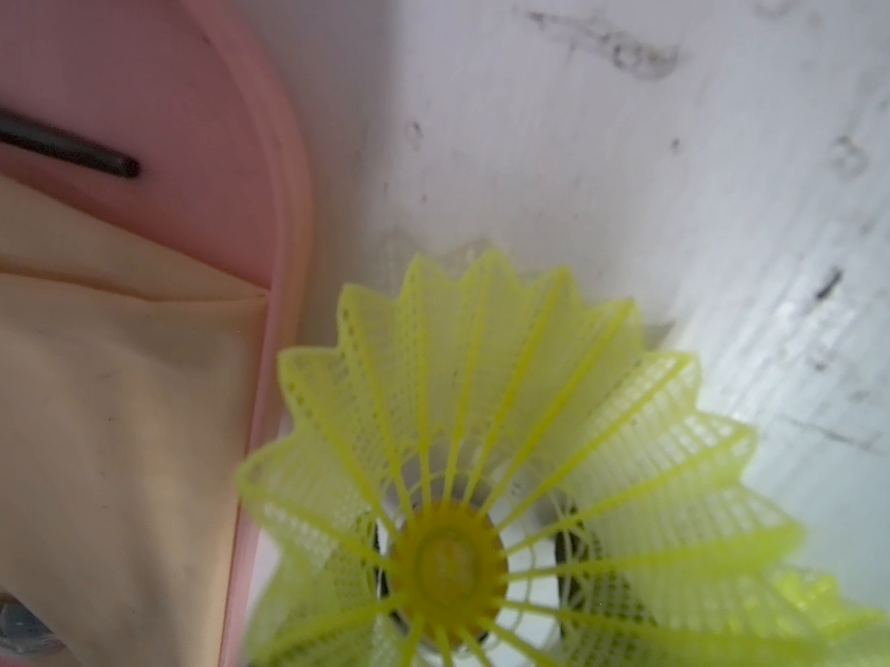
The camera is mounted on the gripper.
claw alignment to the tan cloth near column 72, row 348 = 3.7 in to the left; 1.4 in up
TCP correction for the pink tray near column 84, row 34 = 2.5 in to the left; 3.7 in up
